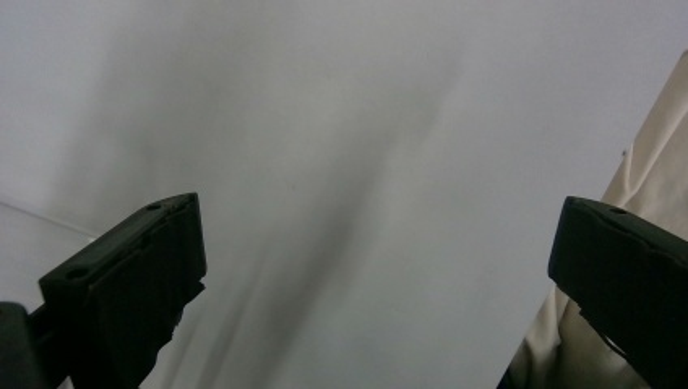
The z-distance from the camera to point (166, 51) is 154 millimetres.
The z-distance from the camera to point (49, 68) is 150 millimetres.
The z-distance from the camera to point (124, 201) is 163 millimetres.
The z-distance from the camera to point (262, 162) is 166 millimetres.
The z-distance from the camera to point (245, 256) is 173 millimetres.
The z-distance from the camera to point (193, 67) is 156 millimetres.
